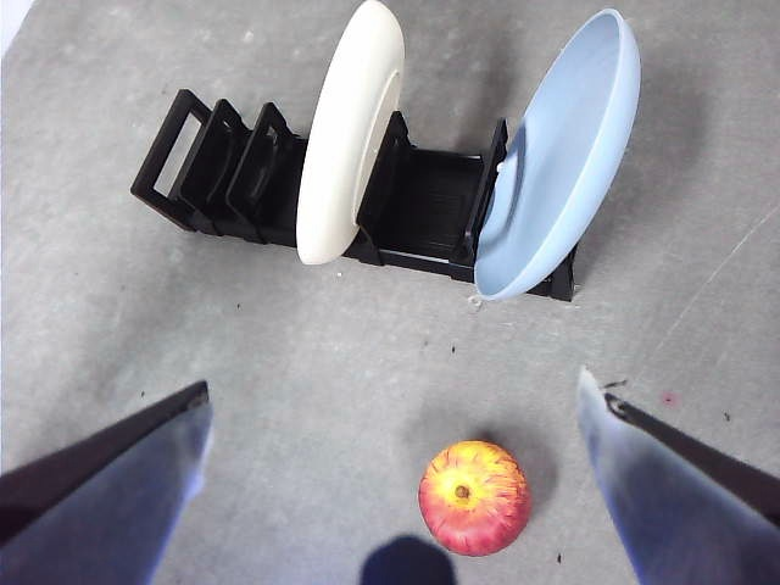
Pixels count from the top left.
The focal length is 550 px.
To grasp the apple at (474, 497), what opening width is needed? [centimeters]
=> about 6.9 centimeters
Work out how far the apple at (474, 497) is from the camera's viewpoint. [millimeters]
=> about 345 millimeters
